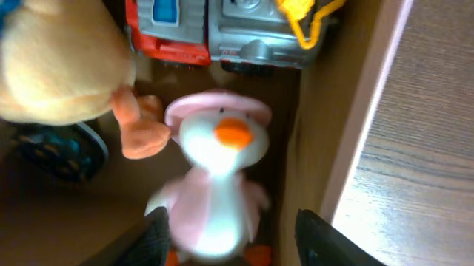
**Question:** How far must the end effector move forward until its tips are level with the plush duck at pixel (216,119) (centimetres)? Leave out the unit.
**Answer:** 5.0

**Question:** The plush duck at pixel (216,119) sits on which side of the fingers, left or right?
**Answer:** left

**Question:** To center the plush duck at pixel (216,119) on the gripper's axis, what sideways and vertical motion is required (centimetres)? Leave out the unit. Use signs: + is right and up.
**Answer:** (-1.0, 2.3)

